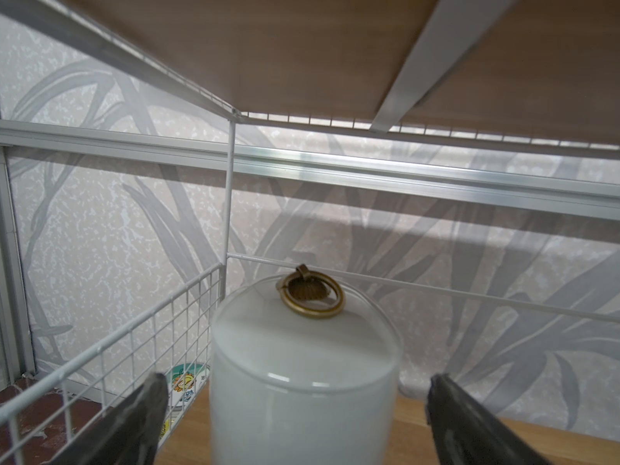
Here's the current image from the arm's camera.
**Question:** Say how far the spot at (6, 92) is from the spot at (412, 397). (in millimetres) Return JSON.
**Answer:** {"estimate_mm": 713}

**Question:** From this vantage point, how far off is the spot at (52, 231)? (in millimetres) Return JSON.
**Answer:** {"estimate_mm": 398}

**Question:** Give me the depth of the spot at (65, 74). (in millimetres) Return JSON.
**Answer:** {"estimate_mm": 348}

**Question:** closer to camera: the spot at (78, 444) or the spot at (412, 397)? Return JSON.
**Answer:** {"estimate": "spot at (78, 444)"}

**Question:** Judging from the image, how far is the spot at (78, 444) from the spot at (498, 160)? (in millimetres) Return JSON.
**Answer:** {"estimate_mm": 365}

